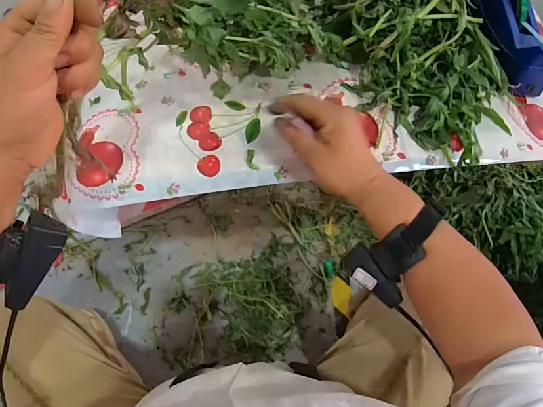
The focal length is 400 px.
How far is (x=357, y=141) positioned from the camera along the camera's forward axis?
0.351 m

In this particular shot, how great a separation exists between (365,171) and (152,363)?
2.346 feet

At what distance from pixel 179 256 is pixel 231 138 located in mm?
532

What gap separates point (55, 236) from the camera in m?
0.249

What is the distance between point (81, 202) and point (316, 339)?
61.5 centimetres

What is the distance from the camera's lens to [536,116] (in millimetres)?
483

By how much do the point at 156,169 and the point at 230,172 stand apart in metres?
0.081

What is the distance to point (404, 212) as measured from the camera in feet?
1.125

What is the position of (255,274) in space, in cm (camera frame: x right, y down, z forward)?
(-3.3, 15.9, 89.2)

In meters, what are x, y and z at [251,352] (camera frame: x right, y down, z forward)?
(-0.036, 0.320, 0.826)

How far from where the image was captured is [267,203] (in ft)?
3.164

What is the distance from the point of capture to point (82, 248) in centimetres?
90.1

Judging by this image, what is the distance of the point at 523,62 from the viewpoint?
447 millimetres

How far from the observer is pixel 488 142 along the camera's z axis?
47.2cm

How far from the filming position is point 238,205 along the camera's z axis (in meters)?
0.960

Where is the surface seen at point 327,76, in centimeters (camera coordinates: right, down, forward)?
(7.4, -15.8, 48.4)

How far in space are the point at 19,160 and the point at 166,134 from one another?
10.23 inches
